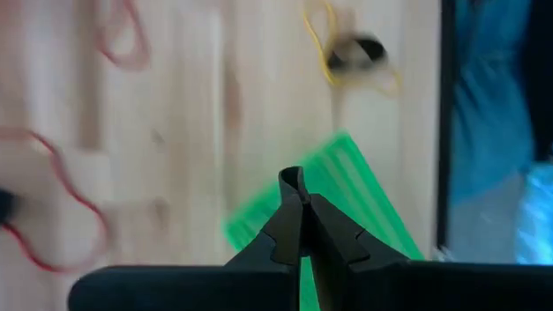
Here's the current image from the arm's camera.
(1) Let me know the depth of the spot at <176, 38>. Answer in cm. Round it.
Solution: ~23 centimetres
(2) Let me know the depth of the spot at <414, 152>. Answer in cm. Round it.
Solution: ~30 centimetres
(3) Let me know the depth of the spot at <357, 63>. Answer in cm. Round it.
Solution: ~27 centimetres
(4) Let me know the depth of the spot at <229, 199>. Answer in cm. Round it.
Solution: ~24 centimetres
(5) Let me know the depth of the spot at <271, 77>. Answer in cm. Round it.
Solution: ~25 centimetres
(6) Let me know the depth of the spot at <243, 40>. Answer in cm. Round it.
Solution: ~24 centimetres
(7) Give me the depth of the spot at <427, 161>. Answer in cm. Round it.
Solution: ~30 centimetres
